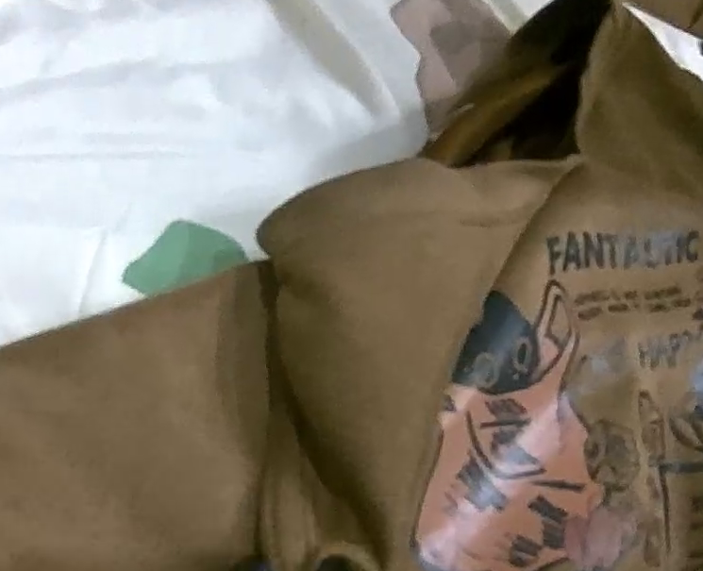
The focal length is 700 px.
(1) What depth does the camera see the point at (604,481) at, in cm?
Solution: Roughly 22.9 cm.
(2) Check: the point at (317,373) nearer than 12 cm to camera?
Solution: No.
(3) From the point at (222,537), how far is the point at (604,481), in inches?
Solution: 5.4 in or so.
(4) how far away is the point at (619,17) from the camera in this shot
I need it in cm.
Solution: Depth: 29.7 cm.
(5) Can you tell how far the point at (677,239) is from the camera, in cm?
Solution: The point at (677,239) sits about 29.9 cm away.
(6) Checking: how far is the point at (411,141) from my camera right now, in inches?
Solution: Approximately 11.3 in.
